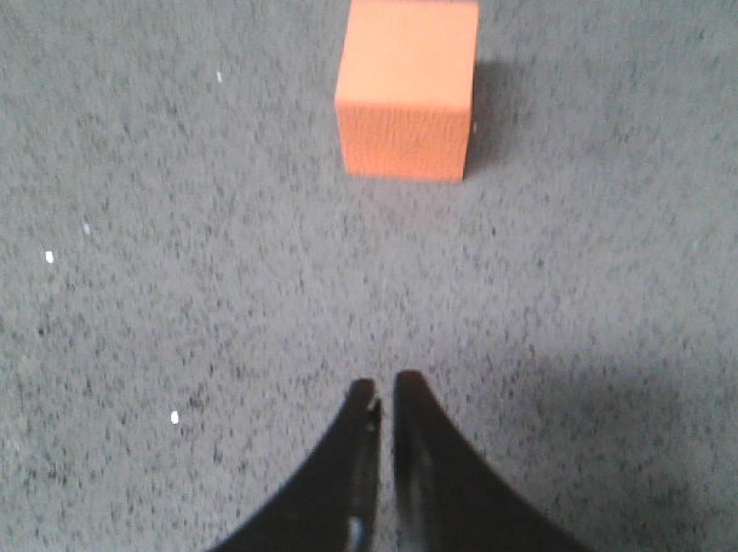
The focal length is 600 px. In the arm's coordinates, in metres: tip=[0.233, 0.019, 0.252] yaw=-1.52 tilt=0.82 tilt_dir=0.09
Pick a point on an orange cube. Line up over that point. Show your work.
Orange cube: pixel (402, 99)
Where the gripper would land: (413, 492)
Gap right in the picture ≈ 0.002 m
Gap up in the picture ≈ 0.150 m
Picture right, in the arm's axes = (cos(yaw), sin(yaw)) = (cos(-1.52), sin(-1.52)) = (0.051, -0.999)
Picture up, in the arm's axes = (-sin(yaw), cos(yaw)) = (0.999, 0.051)
Move = gap right × picture right + gap up × picture up = 0.002 × (0.051, -0.999) + 0.150 × (0.999, 0.051) = (0.150, 0.006) m
New position = tip + move = (0.233, 0.019) + (0.150, 0.006) = (0.383, 0.025) m
Distance to move = √(0.150² + 0.006²) = 0.150 m
Lined up already (within 0.02 m)? 0.150 ≥ 0.02, so no
